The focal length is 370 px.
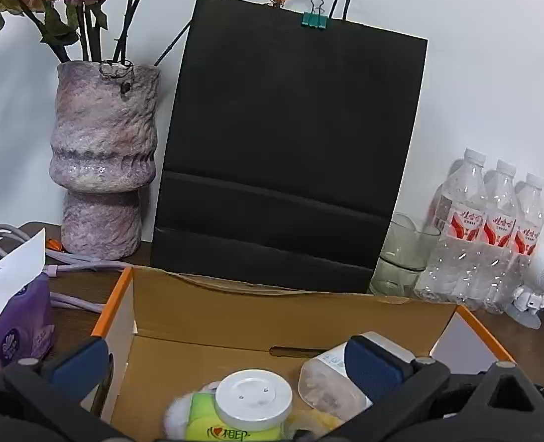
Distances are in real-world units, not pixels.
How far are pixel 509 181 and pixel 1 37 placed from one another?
0.804m

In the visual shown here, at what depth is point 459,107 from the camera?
1.542 feet

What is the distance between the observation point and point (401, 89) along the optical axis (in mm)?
355

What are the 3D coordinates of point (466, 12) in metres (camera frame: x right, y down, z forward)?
(0.288, -0.302, 0.424)

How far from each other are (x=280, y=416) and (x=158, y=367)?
0.150 m

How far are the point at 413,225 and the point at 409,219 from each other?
1.1 centimetres

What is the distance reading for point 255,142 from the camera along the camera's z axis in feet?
1.243

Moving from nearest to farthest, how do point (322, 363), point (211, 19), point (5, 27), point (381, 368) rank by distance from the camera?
point (381, 368) → point (322, 363) → point (211, 19) → point (5, 27)

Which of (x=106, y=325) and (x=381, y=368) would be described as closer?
(x=381, y=368)

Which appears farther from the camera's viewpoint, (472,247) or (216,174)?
(472,247)

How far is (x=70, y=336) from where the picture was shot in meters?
0.283

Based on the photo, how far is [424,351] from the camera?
0.361 meters

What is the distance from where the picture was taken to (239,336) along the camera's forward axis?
0.321 meters

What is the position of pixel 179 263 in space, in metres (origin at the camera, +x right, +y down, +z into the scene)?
(-0.102, 0.046, 0.404)

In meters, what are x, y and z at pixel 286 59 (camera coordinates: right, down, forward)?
(0.018, -0.166, 0.360)

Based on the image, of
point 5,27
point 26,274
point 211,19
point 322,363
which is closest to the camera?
point 26,274

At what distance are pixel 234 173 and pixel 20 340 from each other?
0.855ft

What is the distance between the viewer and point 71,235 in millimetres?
410

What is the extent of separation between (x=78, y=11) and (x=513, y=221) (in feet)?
2.002

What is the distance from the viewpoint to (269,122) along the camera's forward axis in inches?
14.74

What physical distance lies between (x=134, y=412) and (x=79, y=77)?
32.7 centimetres

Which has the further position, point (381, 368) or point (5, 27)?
point (5, 27)

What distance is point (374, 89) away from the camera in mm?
360
